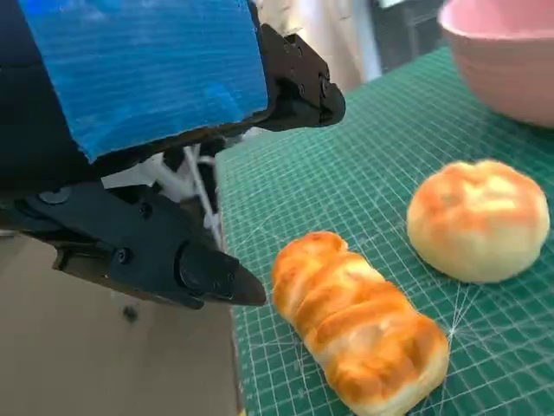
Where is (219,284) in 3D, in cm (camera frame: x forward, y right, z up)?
(10.3, -1.7, -2.2)

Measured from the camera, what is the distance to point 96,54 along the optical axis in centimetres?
4.9

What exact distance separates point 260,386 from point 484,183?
0.175 m

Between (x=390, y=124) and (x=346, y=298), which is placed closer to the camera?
(x=346, y=298)

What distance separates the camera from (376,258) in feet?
0.781

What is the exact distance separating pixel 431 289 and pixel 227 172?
10.67 inches

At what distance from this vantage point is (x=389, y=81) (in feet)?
1.408

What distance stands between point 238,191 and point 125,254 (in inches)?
11.49

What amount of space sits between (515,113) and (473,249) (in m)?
0.130

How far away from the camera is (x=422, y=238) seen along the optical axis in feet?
0.680

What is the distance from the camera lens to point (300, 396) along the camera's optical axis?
7.41 inches

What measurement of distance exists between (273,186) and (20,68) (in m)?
0.305

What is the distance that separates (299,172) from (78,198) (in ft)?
0.958

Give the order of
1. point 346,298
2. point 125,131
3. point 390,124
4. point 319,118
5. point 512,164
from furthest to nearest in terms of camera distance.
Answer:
point 390,124 > point 512,164 > point 346,298 > point 319,118 > point 125,131

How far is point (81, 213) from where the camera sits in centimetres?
7.1

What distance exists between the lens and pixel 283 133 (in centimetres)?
42.9

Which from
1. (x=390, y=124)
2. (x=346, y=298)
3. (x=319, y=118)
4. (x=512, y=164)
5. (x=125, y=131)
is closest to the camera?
(x=125, y=131)

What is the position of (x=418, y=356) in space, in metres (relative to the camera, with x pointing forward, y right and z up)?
(0.146, 0.062, -0.064)

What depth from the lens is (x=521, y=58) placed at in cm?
20.2

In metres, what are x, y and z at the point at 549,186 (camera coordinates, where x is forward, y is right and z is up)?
(0.228, 0.186, 0.016)

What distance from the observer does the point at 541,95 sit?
216 mm

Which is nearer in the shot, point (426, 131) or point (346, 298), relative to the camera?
point (346, 298)

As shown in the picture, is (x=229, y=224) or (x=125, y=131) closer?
(x=125, y=131)
